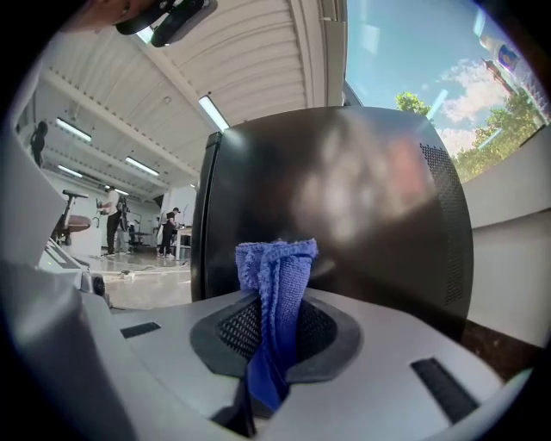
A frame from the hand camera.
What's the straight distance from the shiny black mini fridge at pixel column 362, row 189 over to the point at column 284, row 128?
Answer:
Approximately 118 millimetres.
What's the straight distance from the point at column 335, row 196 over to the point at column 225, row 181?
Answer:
Approximately 126 millimetres.
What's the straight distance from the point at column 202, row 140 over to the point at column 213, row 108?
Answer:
Approximately 1321 millimetres.
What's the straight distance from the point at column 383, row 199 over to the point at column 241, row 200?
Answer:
Approximately 146 millimetres.
